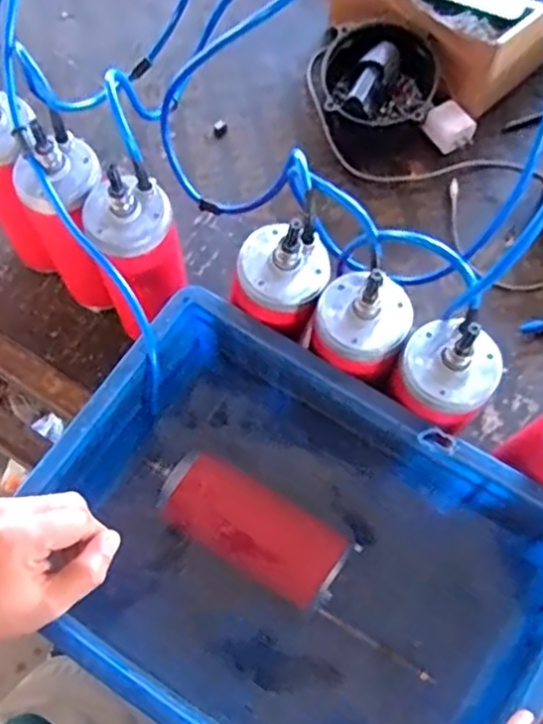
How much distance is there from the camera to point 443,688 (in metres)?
0.491

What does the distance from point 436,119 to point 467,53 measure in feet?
0.214

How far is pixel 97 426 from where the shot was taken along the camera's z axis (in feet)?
1.673

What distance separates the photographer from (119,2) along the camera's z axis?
91.6 cm

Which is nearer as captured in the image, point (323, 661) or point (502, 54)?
point (323, 661)

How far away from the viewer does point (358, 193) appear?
785 mm

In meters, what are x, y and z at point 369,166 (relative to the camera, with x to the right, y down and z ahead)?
(0.115, -0.223, 0.828)

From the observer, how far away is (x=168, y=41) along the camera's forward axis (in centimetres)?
75.0

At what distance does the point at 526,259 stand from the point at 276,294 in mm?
347

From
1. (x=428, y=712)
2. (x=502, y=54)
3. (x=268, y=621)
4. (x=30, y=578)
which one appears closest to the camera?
(x=30, y=578)

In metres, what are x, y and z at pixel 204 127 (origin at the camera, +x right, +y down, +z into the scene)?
(-0.079, -0.262, 0.807)

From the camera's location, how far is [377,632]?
20.58 inches

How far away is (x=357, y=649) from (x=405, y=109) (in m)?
0.601

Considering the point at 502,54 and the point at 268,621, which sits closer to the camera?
the point at 268,621

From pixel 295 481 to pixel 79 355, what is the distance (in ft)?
0.945

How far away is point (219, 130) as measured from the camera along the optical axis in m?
0.808

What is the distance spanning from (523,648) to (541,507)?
0.360 feet

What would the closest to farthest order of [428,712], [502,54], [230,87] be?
1. [428,712]
2. [502,54]
3. [230,87]

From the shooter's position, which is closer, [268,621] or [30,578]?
[30,578]

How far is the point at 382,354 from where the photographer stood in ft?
1.658

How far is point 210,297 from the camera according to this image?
0.551 m

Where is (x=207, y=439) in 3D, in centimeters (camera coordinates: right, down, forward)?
(-5.6, 7.0, 55.5)

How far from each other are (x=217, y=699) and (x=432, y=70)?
0.691 metres
